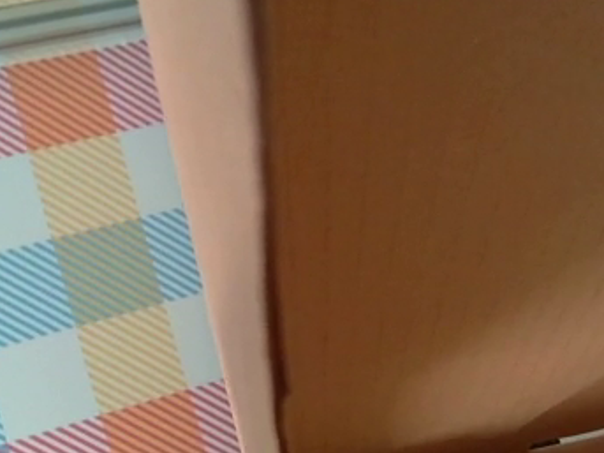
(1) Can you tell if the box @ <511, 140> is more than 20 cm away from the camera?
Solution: Nope.
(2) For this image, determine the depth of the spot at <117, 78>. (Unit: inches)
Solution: Roughly 27.6 in.
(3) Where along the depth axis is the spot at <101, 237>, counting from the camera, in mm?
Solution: 668 mm.
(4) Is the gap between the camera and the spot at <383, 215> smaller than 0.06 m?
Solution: Nope.
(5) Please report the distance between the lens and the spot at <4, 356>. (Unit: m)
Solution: The depth is 0.625 m.
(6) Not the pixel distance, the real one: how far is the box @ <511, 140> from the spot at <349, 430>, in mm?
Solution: roughly 65 mm
